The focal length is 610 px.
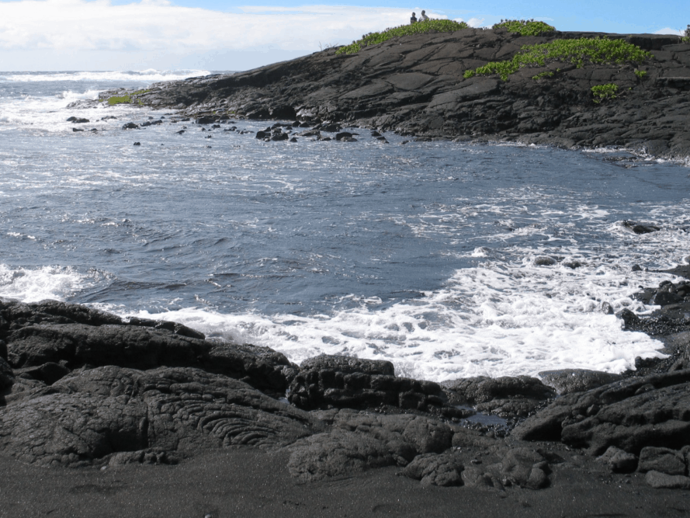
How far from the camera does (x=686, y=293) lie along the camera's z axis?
10810mm

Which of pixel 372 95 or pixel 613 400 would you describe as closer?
pixel 613 400

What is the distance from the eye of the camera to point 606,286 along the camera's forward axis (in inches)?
454

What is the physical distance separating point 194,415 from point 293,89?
43.0 m

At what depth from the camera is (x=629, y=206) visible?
18518 mm

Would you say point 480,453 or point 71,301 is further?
point 71,301

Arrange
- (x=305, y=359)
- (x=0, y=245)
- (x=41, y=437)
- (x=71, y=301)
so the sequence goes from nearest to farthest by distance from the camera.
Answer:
(x=41, y=437) → (x=305, y=359) → (x=71, y=301) → (x=0, y=245)

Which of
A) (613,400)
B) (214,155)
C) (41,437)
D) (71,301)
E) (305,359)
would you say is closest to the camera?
(41,437)

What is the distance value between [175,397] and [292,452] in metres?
1.49

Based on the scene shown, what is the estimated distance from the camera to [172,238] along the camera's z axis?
50.0ft

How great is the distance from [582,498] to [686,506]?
0.79 m

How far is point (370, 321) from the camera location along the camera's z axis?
10.2 metres

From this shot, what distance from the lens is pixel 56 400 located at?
600 centimetres

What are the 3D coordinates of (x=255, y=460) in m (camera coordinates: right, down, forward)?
(-0.80, 1.81, 5.46)

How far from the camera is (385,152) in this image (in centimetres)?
2972

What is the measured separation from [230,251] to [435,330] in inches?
245

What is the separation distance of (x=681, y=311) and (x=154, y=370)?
842 centimetres

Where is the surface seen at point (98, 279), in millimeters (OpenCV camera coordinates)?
(-4884, 417, 12031)

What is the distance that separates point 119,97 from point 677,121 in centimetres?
4971

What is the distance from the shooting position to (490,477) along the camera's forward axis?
5356 mm

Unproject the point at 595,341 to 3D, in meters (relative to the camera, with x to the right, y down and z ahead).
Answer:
(3.75, 1.23, 9.17)

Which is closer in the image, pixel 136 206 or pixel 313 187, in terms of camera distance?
pixel 136 206

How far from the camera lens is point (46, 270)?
12.4 m
